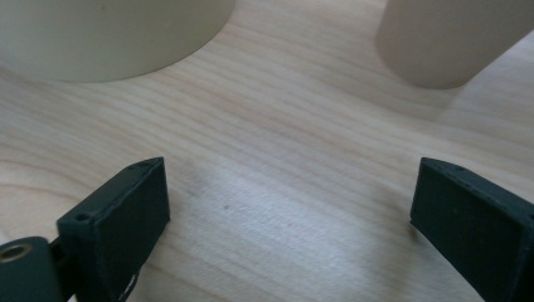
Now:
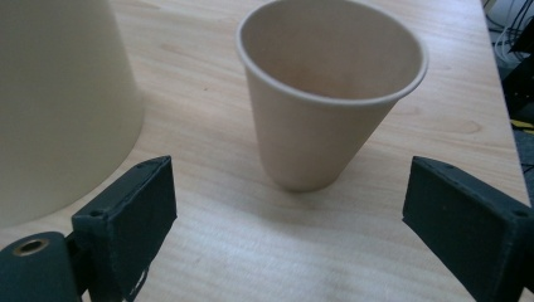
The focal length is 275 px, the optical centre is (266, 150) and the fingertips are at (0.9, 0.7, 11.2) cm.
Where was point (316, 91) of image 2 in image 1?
out of view
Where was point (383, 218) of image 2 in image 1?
[532, 127]
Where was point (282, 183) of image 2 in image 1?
[404, 75]
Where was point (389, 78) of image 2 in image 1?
out of view
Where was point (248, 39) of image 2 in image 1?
out of view
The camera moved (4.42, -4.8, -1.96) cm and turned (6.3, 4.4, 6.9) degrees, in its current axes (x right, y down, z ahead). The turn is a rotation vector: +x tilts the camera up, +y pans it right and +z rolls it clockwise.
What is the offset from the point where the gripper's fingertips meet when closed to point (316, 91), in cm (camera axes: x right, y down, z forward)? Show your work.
Same point in image 1: out of view, so can't triangulate
Estimated depth ≈ 16.7 cm
Right of the camera = (x - centre x) * depth / focal length = (316 - 266) * 16.7 / 275 = 3.0 cm
Down from the camera = (y - centre y) * depth / focal length = (91 - 150) * 16.7 / 275 = -3.6 cm
From the fingertips = (right, down, depth) - fingertips = (3.0, -3.6, 16.7) - (0.9, 0.7, 11.2) = (2.1, -4.3, 5.5) cm
If I closed now, would that point be between the fingertips? no
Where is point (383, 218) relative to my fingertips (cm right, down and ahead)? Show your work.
Same point in image 1: (532, 127)
Lens distortion: small
Corrected for the turn = (532, 127) rotated by (-6.3, -4.4, -6.9) degrees = (489, 130)
Disparity in x = 489 - 383 = 106 px
Pixels from centre = 489 - 266 = 223 px
Depth = (focal length * move right - pixels from centre * move ahead) / disparity = (275 * 4.42 - 223 * (-1.96)) / 106 = (1215.5 - (-437.08)) / 106 = 1652.58 / 106 = 15.6 cm
Right of the camera = (x - centre x) * depth / focal length = (383 - 266) * 15.6 / 275 = 6.6 cm
Down from the camera = (y - centre y) * depth / focal length = (218 - 150) * 15.6 / 275 = 3.9 cm
From the fingertips = (right, down, depth) - fingertips = (6.6, 3.9, 15.6) - (0.9, 0.7, 11.2) = (5.7, 3.2, 4.4) cm
If I closed now, would that point be between the fingertips? no
